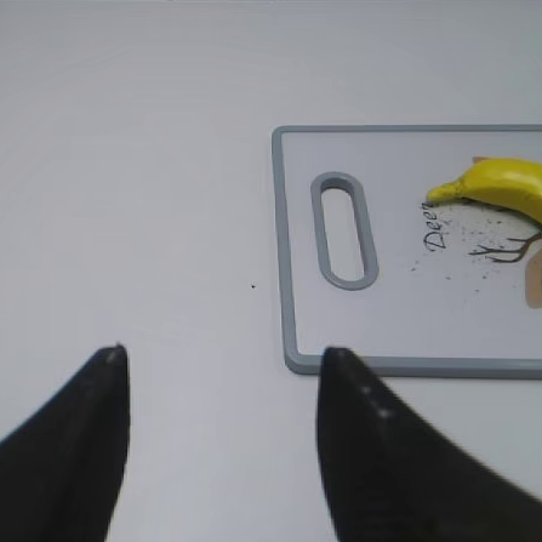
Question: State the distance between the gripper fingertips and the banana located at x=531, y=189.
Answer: 37.5 centimetres

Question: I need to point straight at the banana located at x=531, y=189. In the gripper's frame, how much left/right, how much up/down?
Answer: 21.8 centimetres to the right, then 4.5 centimetres down

